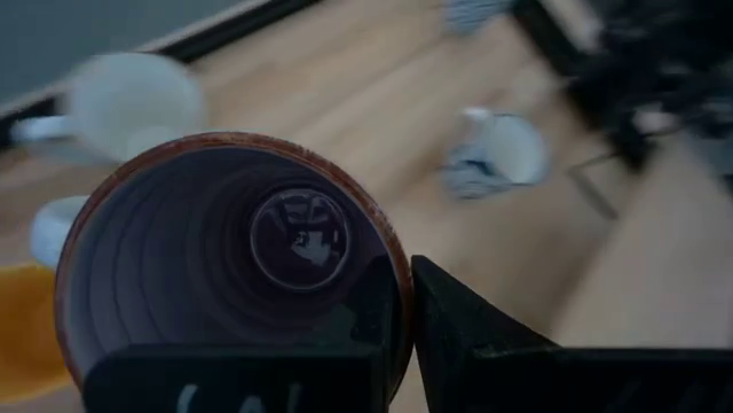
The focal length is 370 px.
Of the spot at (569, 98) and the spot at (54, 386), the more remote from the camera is the spot at (569, 98).
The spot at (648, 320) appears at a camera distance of 38.1 cm.
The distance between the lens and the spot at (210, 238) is 15.2 cm.
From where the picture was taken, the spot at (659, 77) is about 41.4 cm away.
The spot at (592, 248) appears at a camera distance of 57.8 cm.
